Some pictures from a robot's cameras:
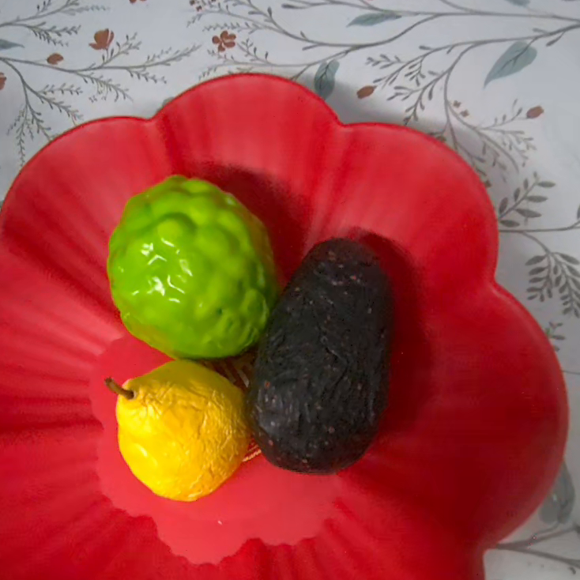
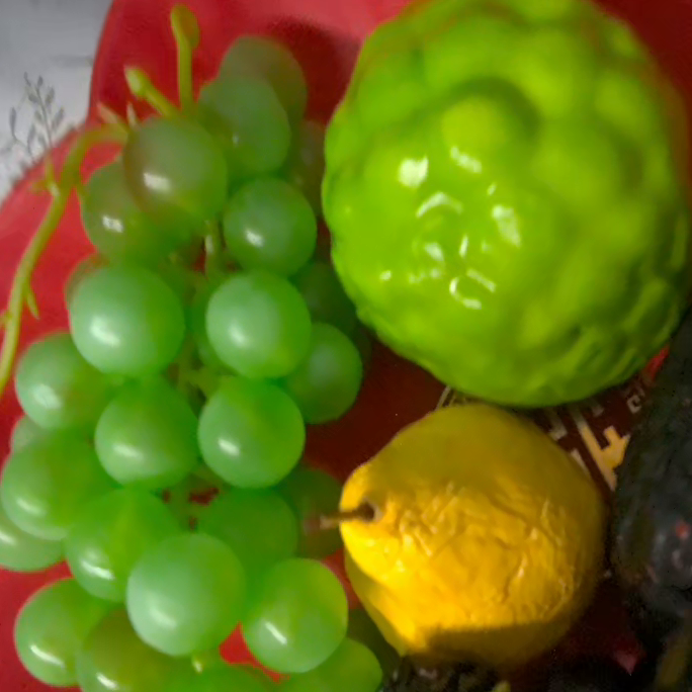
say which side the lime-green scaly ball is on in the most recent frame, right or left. Right
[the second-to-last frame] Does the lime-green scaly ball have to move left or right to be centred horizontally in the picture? Right
